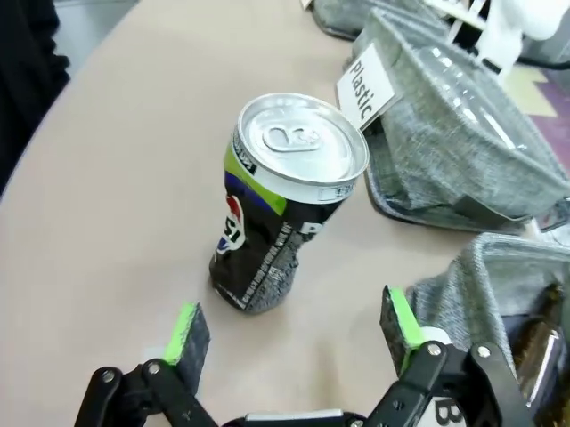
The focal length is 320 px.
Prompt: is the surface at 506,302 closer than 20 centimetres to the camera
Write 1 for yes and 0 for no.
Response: 0

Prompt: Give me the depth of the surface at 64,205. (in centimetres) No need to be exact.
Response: Close to 22 centimetres.

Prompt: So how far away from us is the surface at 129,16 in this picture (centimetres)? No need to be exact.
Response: I'd say 41 centimetres.

